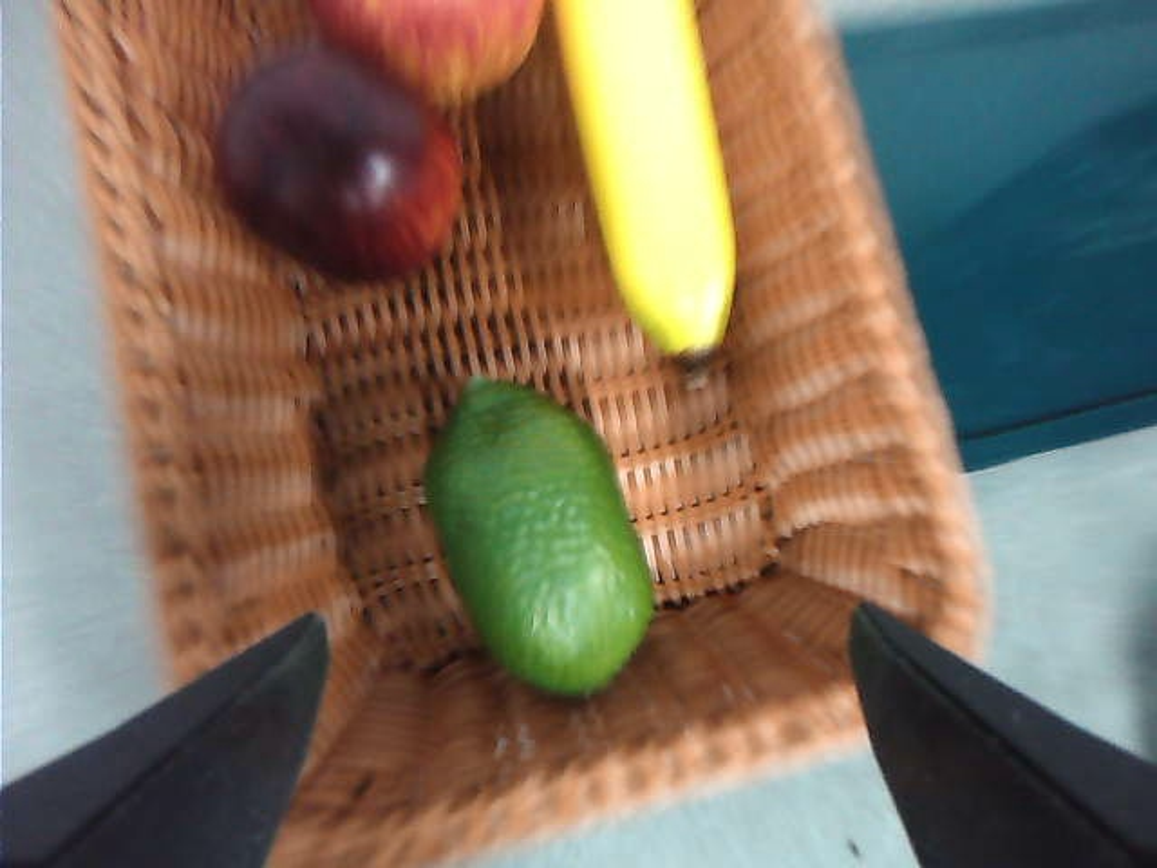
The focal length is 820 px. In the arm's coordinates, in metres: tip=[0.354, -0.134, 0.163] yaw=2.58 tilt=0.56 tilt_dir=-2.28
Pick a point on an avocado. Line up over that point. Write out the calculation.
Avocado: at (537, 534)
Going straight down, the gripper lands at: (566, 619)
Error right in the image ≈ -0.007 m
Error up in the image ≈ 0.020 m
Image right, in the arm's axes = (cos(yaw), sin(yaw)) = (cos(2.58), sin(2.58)) = (-0.846, 0.533)
Image up, in the arm's axes = (-sin(yaw), cos(yaw)) = (-0.533, -0.846)
Move = error right · image right + error up · image up = -0.007 · (-0.846, 0.533) + 0.020 · (-0.533, -0.846) = (-0.005, -0.021) m
New position = tip + move = (0.354, -0.134) + (-0.005, -0.021) = (0.349, -0.155) m
Length of the move = √((-0.005)² + (-0.021)²) = 0.022 m
Lined up before the move (within 0.02 m)? 0.022 ≥ 0.02, so no
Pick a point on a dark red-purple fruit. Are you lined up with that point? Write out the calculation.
Dark red-purple fruit: at (338, 160)
Going straight down, the gripper lands at: (566, 619)
Error right in the image ≈ -0.057 m
Error up in the image ≈ 0.112 m
Image right, in the arm's axes = (cos(yaw), sin(yaw)) = (cos(2.58), sin(2.58)) = (-0.846, 0.533)
Image up, in the arm's axes = (-sin(yaw), cos(yaw)) = (-0.533, -0.846)
Move = error right · image right + error up · image up = -0.057 · (-0.846, 0.533) + 0.112 · (-0.533, -0.846) = (-0.011, -0.125) m
New position = tip + move = (0.354, -0.134) + (-0.011, -0.125) = (0.343, -0.259) m
Length of the move = √((-0.011)² + (-0.125)²) = 0.125 m
Lined up (within 0.02 m)? 0.125 ≥ 0.02, so no
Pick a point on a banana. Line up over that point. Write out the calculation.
Banana: at (648, 170)
Going straight down, the gripper lands at: (566, 619)
Error right in the image ≈ 0.024 m
Error up in the image ≈ 0.125 m
Image right, in the arm's axes = (cos(yaw), sin(yaw)) = (cos(2.58), sin(2.58)) = (-0.846, 0.533)
Image up, in the arm's axes = (-sin(yaw), cos(yaw)) = (-0.533, -0.846)
Move = error right · image right + error up · image up = 0.024 · (-0.846, 0.533) + 0.125 · (-0.533, -0.846) = (-0.087, -0.093) m
New position = tip + move = (0.354, -0.134) + (-0.087, -0.093) = (0.267, -0.227) m
Length of the move = √((-0.087)² + (-0.093)²) = 0.127 m
Lined up before the move (within 0.02 m)? 0.127 ≥ 0.02, so no
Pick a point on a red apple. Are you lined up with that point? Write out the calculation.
Red apple: at (434, 35)
Going straight down, the gripper lands at: (566, 619)
Error right in the image ≈ -0.035 m
Error up in the image ≈ 0.150 m
Image right, in the arm's axes = (cos(yaw), sin(yaw)) = (cos(2.58), sin(2.58)) = (-0.846, 0.533)
Image up, in the arm's axes = (-sin(yaw), cos(yaw)) = (-0.533, -0.846)
Move = error right · image right + error up · image up = -0.035 · (-0.846, 0.533) + 0.150 · (-0.533, -0.846) = (-0.050, -0.146) m
New position = tip + move = (0.354, -0.134) + (-0.050, -0.146) = (0.304, -0.280) m
Length of the move = √((-0.050)² + (-0.146)²) = 0.154 m
Lined up (within 0.02 m)? 0.154 ≥ 0.02, so no
